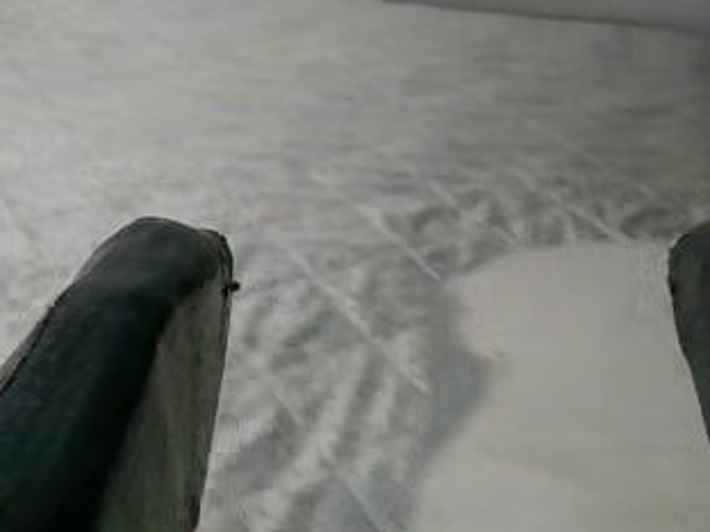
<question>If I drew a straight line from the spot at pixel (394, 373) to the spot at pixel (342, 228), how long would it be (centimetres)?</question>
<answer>19.6</answer>
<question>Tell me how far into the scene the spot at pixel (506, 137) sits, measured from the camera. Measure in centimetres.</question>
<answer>101.2</answer>
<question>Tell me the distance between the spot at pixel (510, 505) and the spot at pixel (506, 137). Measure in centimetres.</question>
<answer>64.6</answer>
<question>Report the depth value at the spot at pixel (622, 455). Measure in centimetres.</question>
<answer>42.1</answer>
